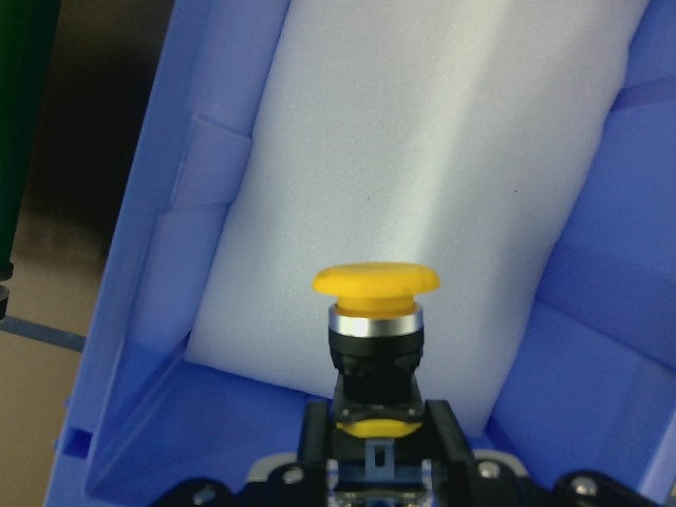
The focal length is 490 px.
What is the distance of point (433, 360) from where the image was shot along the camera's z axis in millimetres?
275

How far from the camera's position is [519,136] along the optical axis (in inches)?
10.11

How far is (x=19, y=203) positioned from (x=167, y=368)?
0.102 metres

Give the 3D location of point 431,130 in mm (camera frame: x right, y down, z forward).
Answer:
(47, -64, 255)

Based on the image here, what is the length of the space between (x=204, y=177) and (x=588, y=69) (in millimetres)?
203

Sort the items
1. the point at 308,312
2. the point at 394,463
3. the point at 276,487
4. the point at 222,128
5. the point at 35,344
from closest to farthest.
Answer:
the point at 276,487 < the point at 394,463 < the point at 222,128 < the point at 308,312 < the point at 35,344

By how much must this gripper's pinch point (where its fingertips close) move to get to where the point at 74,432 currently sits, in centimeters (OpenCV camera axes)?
(-9.9, 0.1, 0.0)

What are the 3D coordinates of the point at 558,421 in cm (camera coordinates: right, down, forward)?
(10.0, 7.8, 22.6)

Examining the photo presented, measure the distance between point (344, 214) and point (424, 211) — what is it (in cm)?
4.2

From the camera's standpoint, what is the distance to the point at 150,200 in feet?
0.486

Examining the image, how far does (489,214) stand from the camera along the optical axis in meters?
0.263

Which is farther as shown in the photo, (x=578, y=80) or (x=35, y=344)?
(x=35, y=344)

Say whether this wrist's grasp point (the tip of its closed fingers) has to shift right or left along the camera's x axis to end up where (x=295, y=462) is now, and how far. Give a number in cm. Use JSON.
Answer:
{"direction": "left", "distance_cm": 2.3}

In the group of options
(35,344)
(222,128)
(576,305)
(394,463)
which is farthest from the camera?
(35,344)

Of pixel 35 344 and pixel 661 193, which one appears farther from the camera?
pixel 35 344

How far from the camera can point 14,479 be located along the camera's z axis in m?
0.308

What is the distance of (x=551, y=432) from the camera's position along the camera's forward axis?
229 mm

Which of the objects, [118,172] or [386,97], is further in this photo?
[118,172]

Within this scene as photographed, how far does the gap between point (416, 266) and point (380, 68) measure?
5.35 inches

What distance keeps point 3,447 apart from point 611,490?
1.124 ft

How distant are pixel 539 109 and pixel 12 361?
0.336m

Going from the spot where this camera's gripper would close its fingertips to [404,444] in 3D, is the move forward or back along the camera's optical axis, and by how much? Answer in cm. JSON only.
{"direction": "back", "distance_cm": 1.9}

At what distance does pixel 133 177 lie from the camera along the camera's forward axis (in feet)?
0.478

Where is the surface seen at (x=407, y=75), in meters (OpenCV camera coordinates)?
(0.034, -0.090, 0.250)

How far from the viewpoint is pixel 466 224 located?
0.866 ft

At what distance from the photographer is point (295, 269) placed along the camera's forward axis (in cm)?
26.4

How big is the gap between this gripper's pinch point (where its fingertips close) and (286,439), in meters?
0.087
